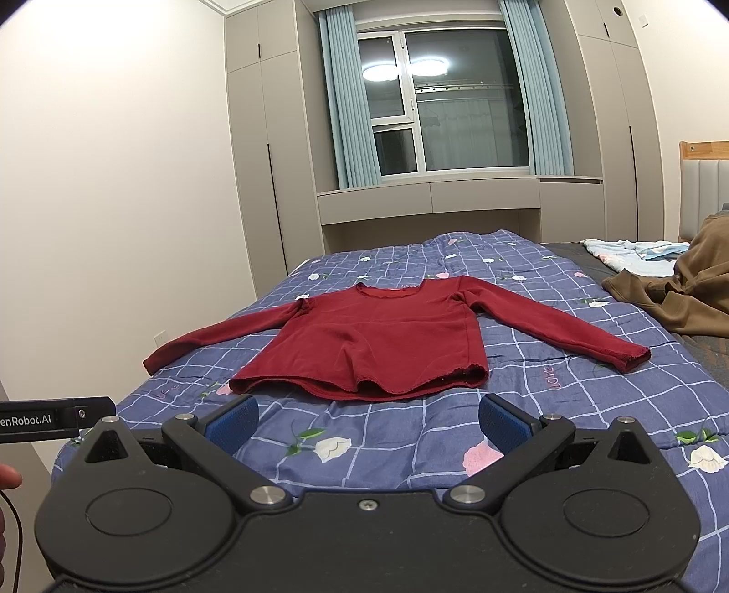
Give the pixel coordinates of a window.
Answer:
(456,101)

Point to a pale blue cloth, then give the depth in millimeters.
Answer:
(634,253), 1038 millimeters

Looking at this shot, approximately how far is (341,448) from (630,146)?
8.123 ft

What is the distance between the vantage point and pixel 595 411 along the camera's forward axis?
0.303 m

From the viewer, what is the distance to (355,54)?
6.787 ft

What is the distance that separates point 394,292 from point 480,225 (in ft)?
4.833

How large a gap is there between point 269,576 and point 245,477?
2.7cm

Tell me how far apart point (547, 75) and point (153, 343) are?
10.194 ft

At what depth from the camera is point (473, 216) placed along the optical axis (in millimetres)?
2065

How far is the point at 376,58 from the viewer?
2247 mm

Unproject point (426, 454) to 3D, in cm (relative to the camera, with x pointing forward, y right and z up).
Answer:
(29.6, 5.4, -13.0)

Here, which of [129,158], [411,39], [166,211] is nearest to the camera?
[129,158]

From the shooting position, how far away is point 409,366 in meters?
0.468

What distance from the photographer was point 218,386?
0.500 meters

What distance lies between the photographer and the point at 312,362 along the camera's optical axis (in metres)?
0.511

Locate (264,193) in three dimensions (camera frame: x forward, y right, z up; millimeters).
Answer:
(2070, -684, 789)

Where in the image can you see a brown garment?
(684, 297)

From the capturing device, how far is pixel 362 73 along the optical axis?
2133mm

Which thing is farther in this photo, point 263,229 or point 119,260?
point 263,229

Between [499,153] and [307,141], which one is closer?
[307,141]
